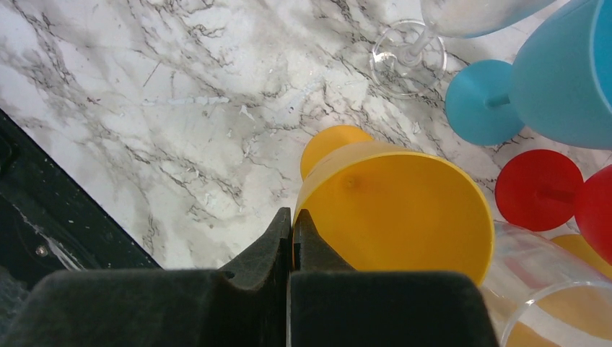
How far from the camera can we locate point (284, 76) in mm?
290

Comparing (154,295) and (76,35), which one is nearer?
(154,295)

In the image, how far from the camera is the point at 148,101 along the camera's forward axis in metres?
0.304

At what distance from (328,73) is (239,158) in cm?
11.5

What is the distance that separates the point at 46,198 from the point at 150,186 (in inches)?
4.58

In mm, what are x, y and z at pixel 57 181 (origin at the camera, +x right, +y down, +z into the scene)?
(-260, 7, 321)

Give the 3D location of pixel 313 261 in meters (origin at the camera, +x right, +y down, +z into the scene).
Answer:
(0.002, 0.023, 0.084)

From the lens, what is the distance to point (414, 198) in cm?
16.3

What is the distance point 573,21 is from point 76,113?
388 mm

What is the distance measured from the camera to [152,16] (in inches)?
11.62

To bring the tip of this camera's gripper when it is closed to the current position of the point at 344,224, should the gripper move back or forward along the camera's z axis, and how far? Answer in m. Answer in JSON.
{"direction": "forward", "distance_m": 0.033}

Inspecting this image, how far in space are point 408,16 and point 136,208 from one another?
0.319 m

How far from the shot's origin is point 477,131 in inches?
10.95

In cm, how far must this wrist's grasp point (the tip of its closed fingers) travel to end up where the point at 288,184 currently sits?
15.2

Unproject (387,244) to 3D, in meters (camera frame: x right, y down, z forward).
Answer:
(0.044, 0.038, 0.172)

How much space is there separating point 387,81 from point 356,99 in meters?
0.032

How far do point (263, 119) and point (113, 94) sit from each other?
15.2 cm

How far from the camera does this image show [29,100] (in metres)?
0.315

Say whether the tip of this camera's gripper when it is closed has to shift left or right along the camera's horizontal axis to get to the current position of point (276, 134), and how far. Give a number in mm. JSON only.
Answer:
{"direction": "left", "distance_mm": 24}

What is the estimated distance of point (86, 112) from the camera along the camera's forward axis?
0.311 metres

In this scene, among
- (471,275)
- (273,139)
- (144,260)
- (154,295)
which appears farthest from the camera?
(144,260)

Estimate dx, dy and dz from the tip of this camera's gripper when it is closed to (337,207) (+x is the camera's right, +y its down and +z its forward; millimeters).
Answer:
(23, 0, 36)

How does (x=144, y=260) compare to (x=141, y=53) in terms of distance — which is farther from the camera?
(x=144, y=260)

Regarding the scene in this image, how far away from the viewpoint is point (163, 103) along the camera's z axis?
11.92 inches

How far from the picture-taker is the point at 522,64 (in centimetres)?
16.6

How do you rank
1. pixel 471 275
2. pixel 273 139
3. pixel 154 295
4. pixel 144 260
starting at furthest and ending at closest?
pixel 144 260 > pixel 273 139 > pixel 471 275 > pixel 154 295
